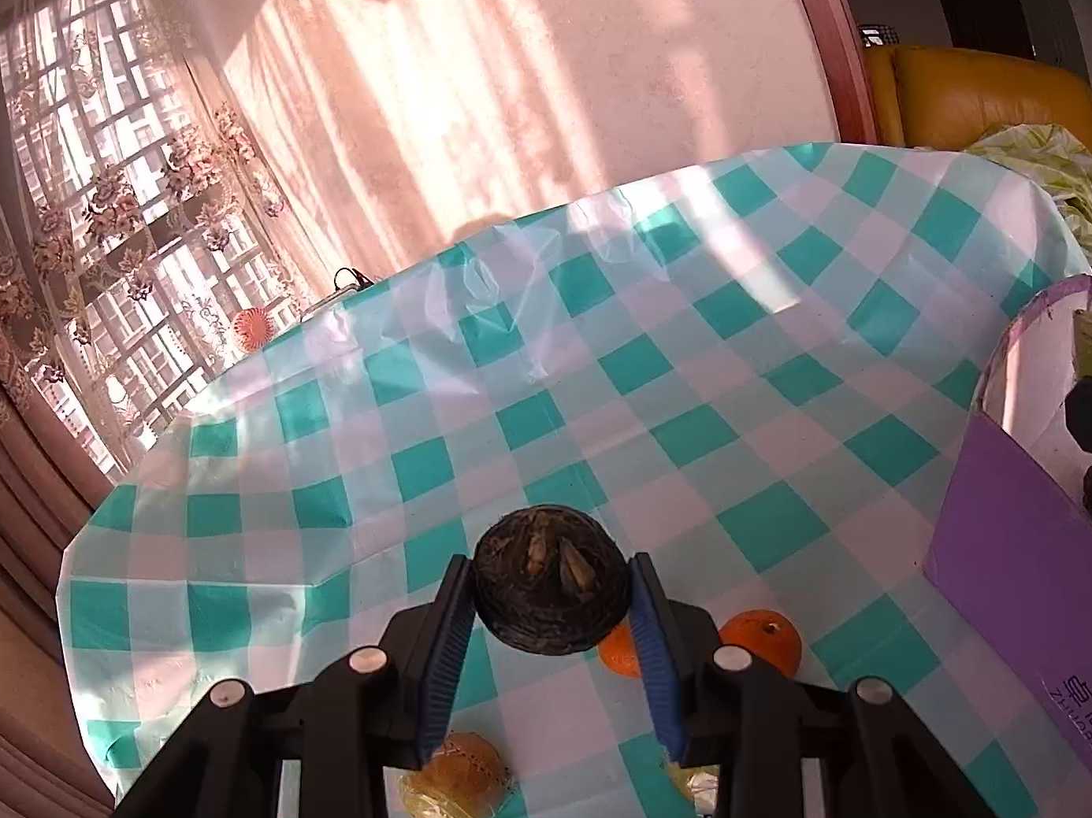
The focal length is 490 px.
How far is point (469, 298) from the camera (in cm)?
48.1
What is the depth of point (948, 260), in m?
0.286
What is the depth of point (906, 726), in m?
0.052
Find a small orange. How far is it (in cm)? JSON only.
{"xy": [762, 633], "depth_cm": 19.9}
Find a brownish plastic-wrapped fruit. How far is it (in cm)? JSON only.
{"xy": [460, 790], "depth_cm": 19.6}
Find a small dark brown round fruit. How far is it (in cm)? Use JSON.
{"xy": [552, 576], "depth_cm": 10.5}
